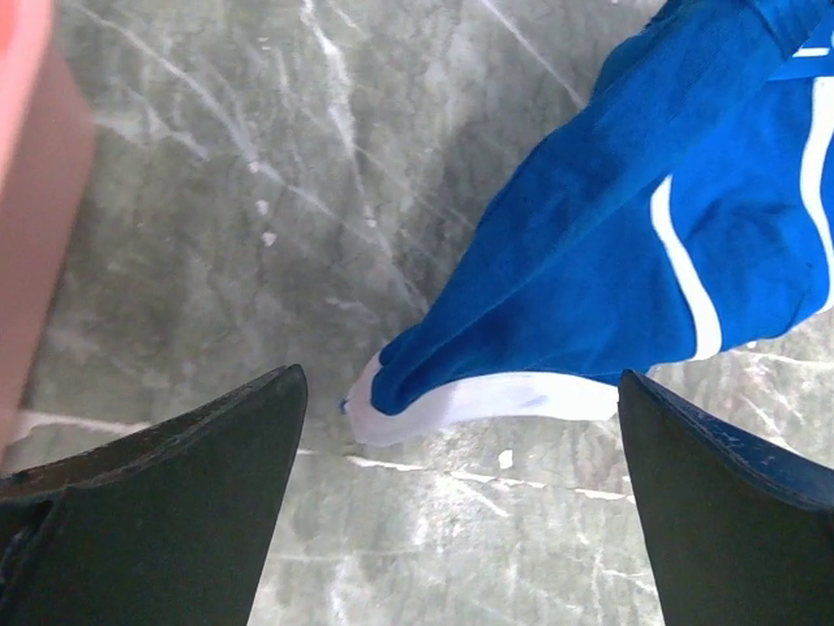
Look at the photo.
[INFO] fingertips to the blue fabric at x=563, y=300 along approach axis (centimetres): 4
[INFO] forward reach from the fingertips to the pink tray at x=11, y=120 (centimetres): 1
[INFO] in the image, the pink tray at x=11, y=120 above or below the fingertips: above
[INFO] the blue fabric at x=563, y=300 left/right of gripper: right
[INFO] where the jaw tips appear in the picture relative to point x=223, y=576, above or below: above
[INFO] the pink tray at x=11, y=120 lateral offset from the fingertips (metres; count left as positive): +0.08
